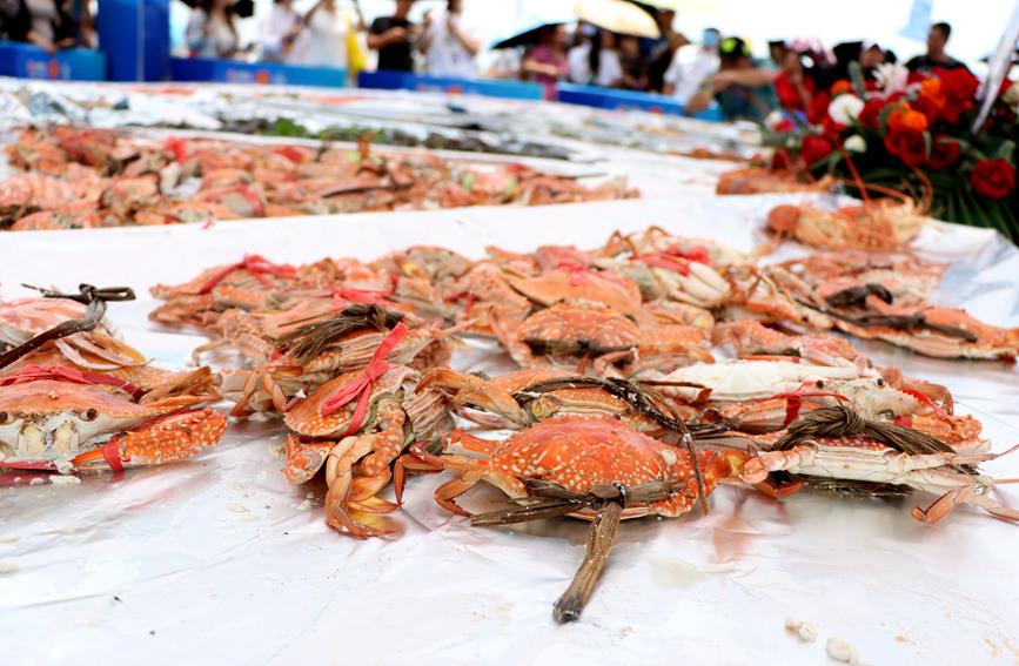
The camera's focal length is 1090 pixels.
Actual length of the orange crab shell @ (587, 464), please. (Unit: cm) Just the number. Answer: 14.4
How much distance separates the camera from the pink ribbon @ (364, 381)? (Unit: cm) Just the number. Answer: 56.8
